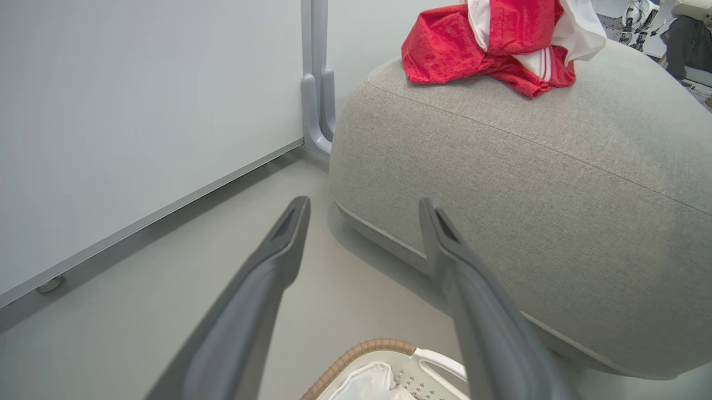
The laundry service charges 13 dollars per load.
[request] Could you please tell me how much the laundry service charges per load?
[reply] 13 dollars
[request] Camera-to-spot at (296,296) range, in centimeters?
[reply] about 46.6 cm
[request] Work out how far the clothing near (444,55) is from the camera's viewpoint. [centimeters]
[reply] about 33.7 cm
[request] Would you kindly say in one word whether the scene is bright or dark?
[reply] Bright
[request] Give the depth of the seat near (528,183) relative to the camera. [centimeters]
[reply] about 28.9 cm
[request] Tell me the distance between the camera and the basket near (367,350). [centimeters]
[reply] about 28.1 cm
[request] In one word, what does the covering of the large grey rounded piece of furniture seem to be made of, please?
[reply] Fabric
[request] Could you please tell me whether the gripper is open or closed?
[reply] The gripper is open.
